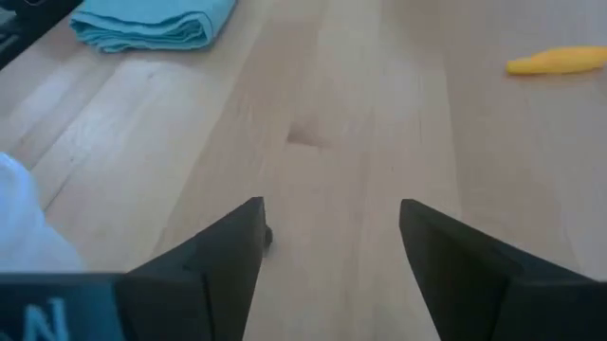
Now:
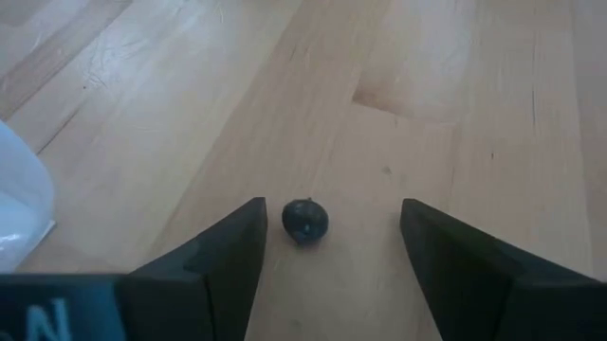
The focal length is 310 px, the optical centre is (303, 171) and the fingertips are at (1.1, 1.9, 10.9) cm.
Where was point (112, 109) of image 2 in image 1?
[97, 173]
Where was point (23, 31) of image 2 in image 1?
[13, 119]
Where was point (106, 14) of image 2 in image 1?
[83, 97]
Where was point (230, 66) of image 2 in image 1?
[190, 126]
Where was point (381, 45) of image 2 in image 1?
[306, 96]
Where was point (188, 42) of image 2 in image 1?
[154, 110]
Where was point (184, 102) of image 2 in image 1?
[155, 160]
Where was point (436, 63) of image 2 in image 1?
[347, 105]
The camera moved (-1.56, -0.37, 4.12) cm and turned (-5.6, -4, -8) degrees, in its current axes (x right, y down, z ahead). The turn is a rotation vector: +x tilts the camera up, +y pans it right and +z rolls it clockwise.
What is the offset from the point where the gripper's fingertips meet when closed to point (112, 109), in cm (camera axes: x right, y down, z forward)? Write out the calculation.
Match in image 1: (97, 173)
Lens distortion: small, but the point shifts too little to triangulate reliably
Estimated depth ≈ 13.9 cm
Right of the camera = (x − centre x) × depth ÷ focal length = (112 − 303) × 13.9 ÷ 310 = -8.6 cm
Down from the camera = (y − centre y) × depth ÷ focal length = (109 − 171) × 13.9 ÷ 310 = -2.8 cm
Offset = (right, down, depth) − fingertips = (-8.6, -2.8, 13.9) − (1.1, 1.9, 10.9) = (-9.7, -4.7, 3.0) cm
Between the fingers? no
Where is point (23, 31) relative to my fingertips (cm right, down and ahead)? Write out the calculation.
Match in image 1: (13, 119)
Lens distortion: small
With the camera's turn undone = (13, 119) rotated by (5.6, 4, 8) degrees = (56, 54)
Shift in x = 56 − 23 = 33 px
Pixels from centre = 56 − 303 = -247 px
Depth = (focal length × move right − pixels from centre × move ahead) ÷ shift = (310 × (-1.56) − (-247) × 4.12) ÷ 33 = (-483.6 − (-1017.64)) ÷ 33 = 534.04 ÷ 33 = 16.2 cm
Right of the camera ≈ -14.8 cm
Down from the camera ≈ -7.4 cm
Offset = (right, down, depth) − fingertips = (-14.8, -7.4, 16.2) − (1.1, 1.9, 10.9) = (-15.9, -9.3, 5.3) cm
Between the fingers? no
